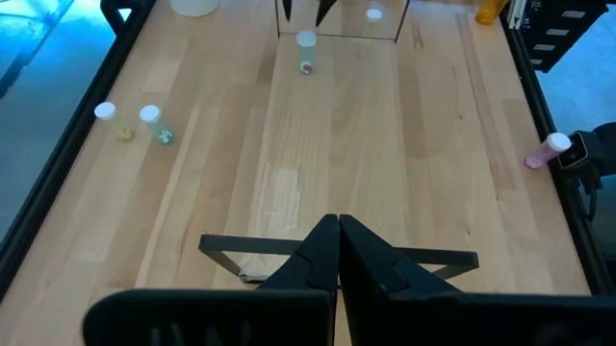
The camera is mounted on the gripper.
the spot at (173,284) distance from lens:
14.8 inches
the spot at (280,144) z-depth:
16.7 inches
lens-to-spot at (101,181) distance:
17.2 inches
